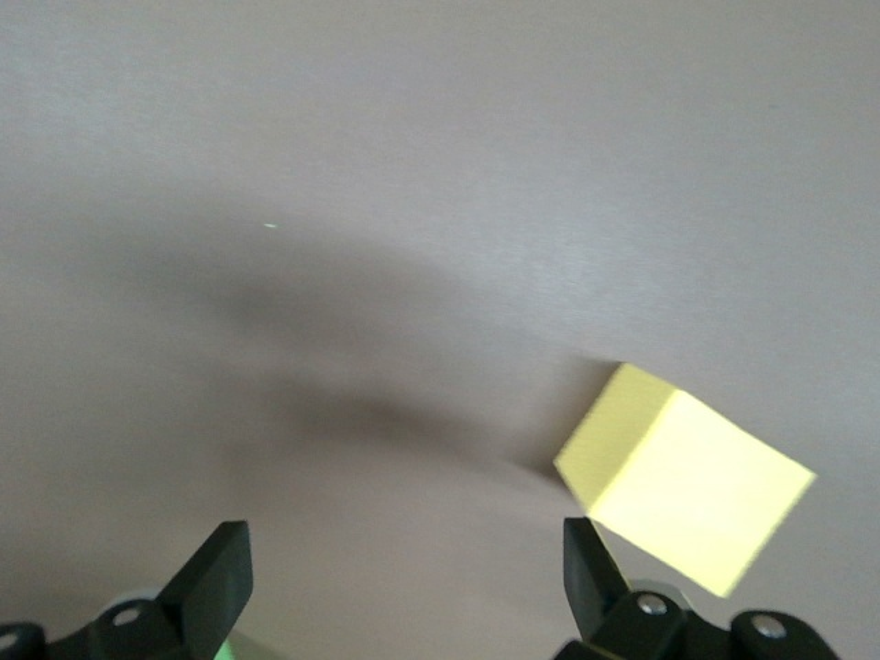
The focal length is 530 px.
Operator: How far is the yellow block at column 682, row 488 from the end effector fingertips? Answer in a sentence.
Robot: The gap from the gripper tips to the yellow block at column 682, row 488 is around 4.2 in.
